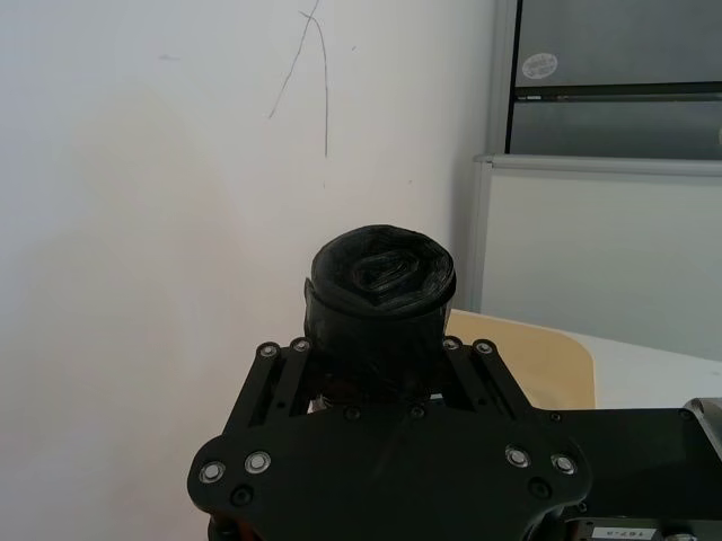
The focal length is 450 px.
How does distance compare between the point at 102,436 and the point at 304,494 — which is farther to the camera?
the point at 102,436

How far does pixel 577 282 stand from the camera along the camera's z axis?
0.732 metres

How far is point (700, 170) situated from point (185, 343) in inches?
27.63

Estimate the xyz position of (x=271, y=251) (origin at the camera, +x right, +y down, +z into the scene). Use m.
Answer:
(-0.073, -0.009, 0.357)

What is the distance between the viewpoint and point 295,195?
0.371 metres

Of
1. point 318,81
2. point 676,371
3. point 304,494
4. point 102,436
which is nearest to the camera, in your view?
point 304,494

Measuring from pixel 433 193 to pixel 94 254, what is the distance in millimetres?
533

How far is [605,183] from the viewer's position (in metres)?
0.672

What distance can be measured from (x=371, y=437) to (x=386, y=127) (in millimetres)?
437

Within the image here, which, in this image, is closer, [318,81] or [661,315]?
[318,81]

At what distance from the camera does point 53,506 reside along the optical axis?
231 mm

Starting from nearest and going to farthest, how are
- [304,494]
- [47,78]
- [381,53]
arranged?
[304,494], [47,78], [381,53]

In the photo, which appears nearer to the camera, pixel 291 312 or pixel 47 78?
pixel 47 78

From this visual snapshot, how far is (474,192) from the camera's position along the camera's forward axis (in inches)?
29.48

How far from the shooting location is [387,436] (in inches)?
4.39

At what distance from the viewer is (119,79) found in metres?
0.221

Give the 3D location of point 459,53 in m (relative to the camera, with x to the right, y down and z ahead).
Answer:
(0.151, -0.328, 0.690)

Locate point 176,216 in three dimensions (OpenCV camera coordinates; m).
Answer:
(-0.113, -0.028, 0.268)

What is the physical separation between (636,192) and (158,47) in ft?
2.197

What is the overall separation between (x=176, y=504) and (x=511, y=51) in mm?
913

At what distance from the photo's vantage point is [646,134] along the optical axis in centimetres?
81.5

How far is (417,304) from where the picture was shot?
0.139 metres

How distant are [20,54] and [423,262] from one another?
18.7cm
